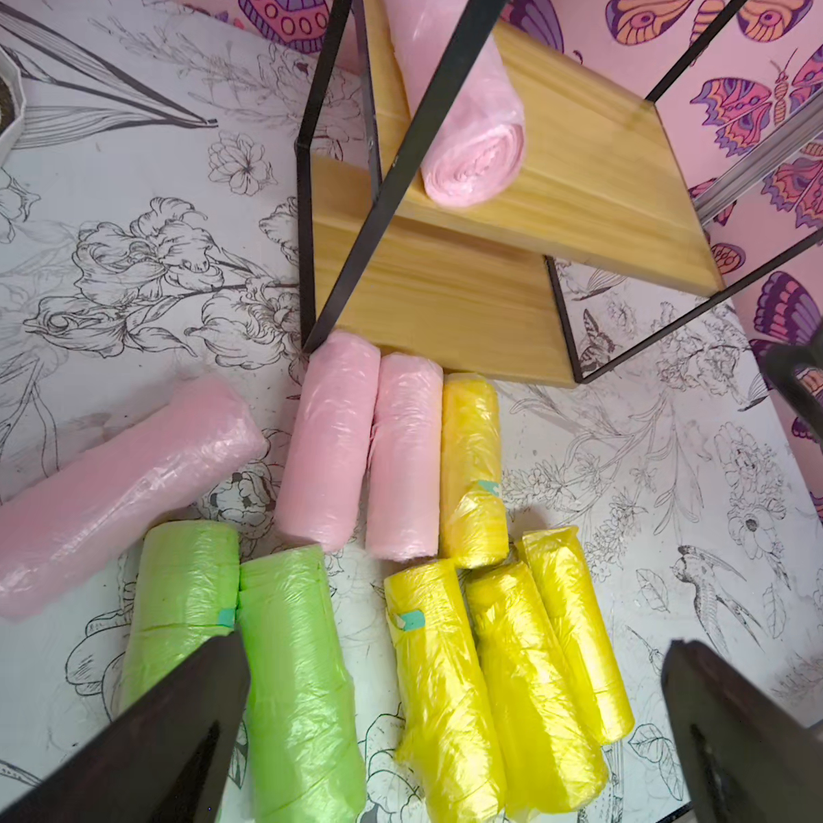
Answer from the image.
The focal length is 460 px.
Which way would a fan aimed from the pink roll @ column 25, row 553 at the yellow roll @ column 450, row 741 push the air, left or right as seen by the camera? Right.
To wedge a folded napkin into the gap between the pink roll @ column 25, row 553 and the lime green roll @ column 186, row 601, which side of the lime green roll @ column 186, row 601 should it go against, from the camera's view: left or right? Left.
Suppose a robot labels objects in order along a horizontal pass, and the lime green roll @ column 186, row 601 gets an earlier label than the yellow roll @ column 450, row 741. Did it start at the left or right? Left.
